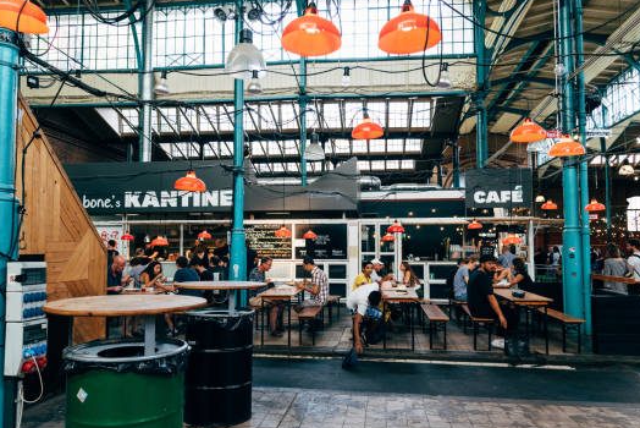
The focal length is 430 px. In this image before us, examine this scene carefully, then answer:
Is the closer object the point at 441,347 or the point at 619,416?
the point at 619,416

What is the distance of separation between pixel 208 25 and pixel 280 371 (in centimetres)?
1458

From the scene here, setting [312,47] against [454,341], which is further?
[454,341]

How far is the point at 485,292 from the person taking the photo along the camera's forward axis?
7.77 meters

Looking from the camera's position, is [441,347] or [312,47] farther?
[441,347]

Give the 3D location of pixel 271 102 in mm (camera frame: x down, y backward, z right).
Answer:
(-4350, -16760, -1880)

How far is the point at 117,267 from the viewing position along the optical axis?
32.7ft

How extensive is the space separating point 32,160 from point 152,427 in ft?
11.9

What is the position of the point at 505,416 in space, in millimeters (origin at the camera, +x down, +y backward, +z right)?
(2253, -4767, 2062)

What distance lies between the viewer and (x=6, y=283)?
3802 mm

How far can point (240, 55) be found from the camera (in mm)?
5136

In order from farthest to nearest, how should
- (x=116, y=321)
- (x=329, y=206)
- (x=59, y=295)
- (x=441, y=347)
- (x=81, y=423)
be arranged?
1. (x=329, y=206)
2. (x=116, y=321)
3. (x=441, y=347)
4. (x=59, y=295)
5. (x=81, y=423)

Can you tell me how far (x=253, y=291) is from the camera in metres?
12.5

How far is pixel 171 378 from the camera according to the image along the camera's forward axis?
2981 mm

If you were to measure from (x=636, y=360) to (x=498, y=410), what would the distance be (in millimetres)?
4012

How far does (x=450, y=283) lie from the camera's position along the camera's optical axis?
11276mm

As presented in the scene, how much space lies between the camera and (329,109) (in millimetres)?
17314

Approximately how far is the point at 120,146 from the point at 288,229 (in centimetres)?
1122

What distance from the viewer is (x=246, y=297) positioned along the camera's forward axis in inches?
390

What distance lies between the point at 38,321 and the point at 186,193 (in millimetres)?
10411

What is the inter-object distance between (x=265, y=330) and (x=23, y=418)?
566 centimetres

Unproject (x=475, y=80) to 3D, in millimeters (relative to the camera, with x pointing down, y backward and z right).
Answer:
(-4770, -15453, 5554)

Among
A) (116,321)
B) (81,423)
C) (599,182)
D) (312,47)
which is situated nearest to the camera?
(81,423)
